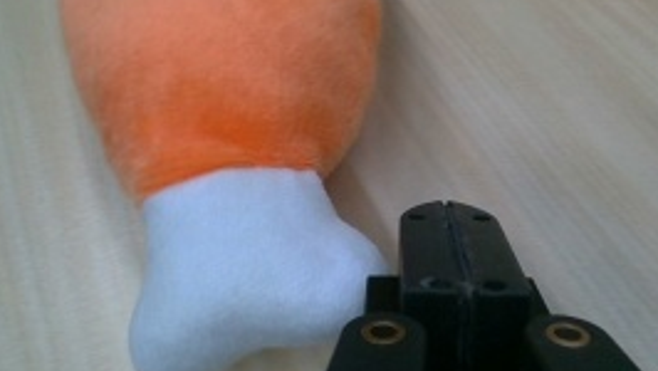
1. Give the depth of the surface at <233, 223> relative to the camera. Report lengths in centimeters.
10.9 cm
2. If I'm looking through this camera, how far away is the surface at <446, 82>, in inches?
6.0 in
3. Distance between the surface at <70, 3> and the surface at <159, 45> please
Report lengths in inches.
1.2 in
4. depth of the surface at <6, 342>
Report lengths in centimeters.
13.9 cm
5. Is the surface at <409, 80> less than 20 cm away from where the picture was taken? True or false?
true
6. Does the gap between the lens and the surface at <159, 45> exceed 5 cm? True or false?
true
